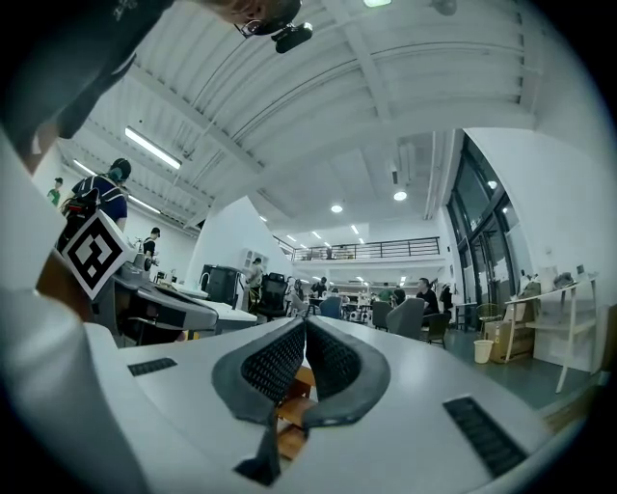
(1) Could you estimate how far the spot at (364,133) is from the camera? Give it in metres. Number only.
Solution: 1.253
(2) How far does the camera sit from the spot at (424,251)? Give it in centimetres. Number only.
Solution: 492.4
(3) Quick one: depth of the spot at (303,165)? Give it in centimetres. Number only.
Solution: 181.5
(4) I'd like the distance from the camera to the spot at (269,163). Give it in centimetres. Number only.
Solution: 206.7
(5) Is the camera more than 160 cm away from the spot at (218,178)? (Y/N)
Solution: Y
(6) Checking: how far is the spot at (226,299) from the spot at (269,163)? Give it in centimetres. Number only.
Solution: 249.0
